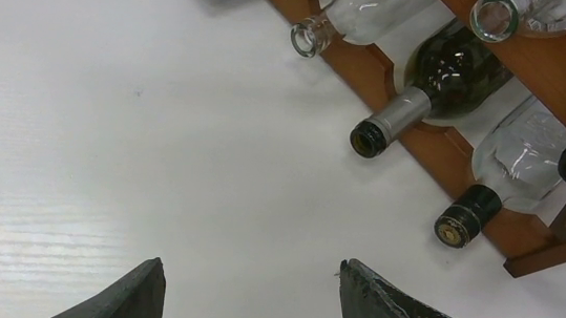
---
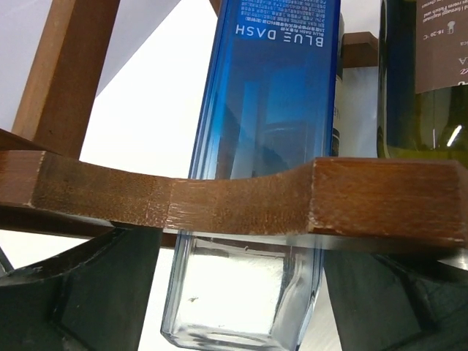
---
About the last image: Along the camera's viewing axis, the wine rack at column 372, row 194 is 6.0 centimetres out.
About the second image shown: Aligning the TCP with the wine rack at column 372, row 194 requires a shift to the right.
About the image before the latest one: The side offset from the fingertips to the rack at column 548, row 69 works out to 18.2 centimetres right.
